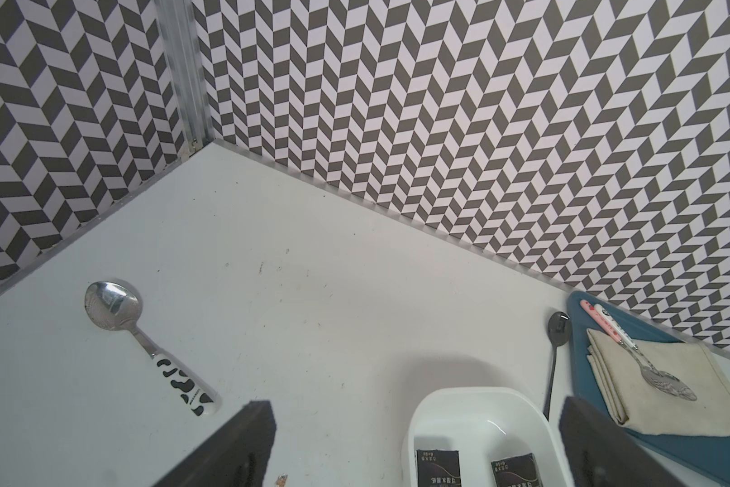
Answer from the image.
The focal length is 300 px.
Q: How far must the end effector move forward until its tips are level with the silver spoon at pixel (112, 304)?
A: approximately 0.192 metres
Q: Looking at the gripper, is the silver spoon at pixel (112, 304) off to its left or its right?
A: left
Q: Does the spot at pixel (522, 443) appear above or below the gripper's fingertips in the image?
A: below
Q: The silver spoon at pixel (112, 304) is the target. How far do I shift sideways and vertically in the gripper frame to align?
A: left: 0.305 metres and down: 0.125 metres
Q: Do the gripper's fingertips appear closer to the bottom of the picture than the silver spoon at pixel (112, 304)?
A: yes
